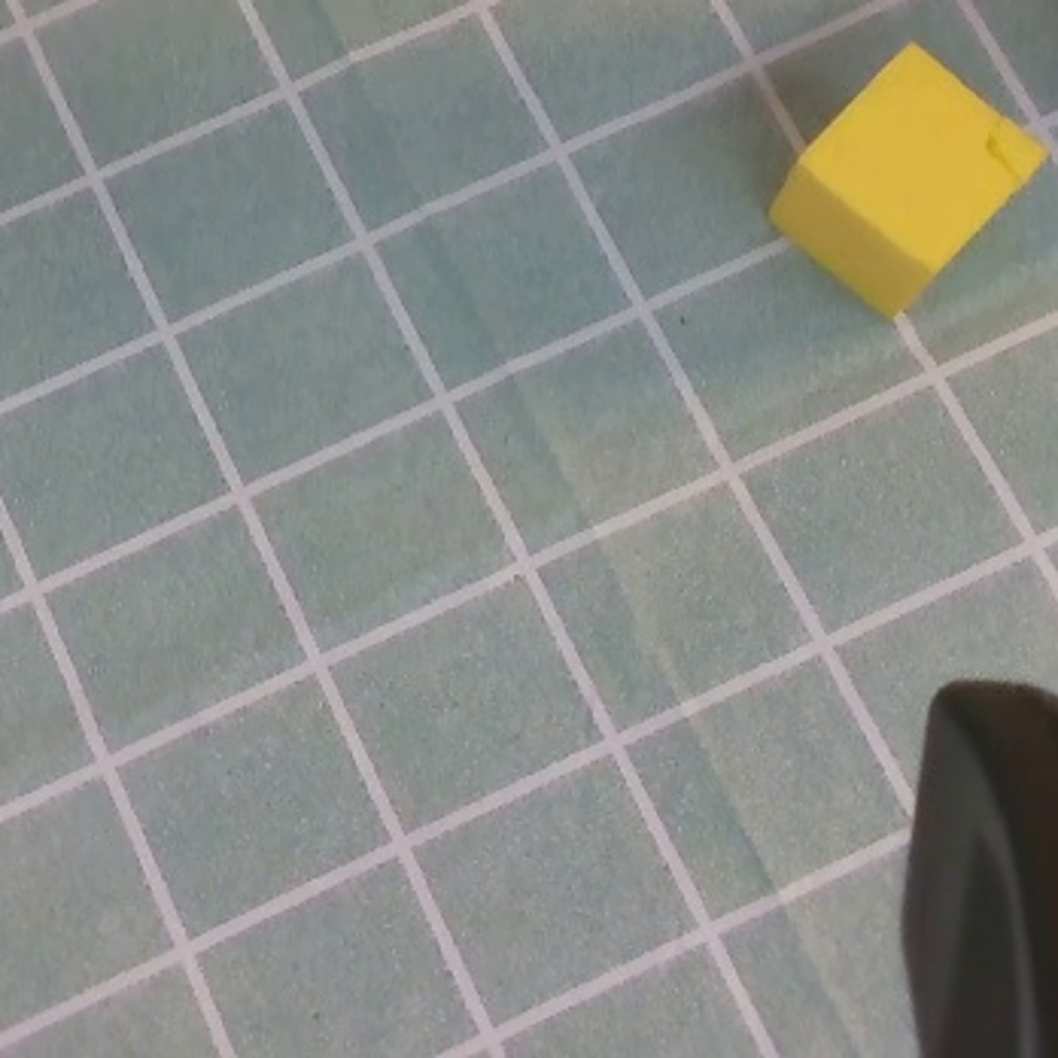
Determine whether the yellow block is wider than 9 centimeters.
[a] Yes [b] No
b
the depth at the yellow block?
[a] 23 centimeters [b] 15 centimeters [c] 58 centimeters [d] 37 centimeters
d
